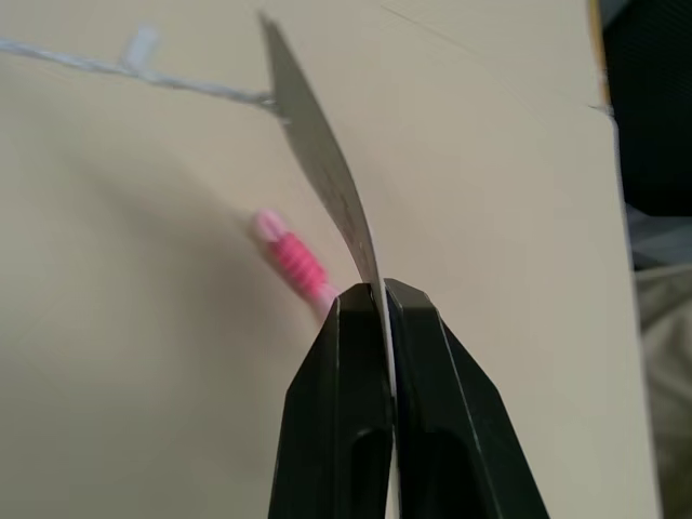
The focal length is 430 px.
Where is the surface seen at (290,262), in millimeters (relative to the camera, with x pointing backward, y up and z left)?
(-164, -1, 19)

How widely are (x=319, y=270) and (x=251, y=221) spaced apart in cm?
3.3

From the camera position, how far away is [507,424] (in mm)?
61

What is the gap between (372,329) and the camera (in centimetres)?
7.3

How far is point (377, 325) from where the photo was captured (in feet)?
0.24

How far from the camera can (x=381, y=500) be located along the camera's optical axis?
0.207 feet

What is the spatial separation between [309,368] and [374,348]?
0.035ft

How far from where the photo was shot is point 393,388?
6.6cm

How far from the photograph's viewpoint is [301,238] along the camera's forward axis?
0.577 ft

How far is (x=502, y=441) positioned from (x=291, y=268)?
11.6 cm

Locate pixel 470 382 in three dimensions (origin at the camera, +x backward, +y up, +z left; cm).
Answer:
(-6.4, -1.9, -2.0)

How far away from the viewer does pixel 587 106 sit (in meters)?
0.35

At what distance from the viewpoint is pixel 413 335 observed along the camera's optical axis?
0.07m

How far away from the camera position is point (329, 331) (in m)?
0.07

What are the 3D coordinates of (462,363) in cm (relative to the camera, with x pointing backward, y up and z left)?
(-6.6, -1.6, -1.9)
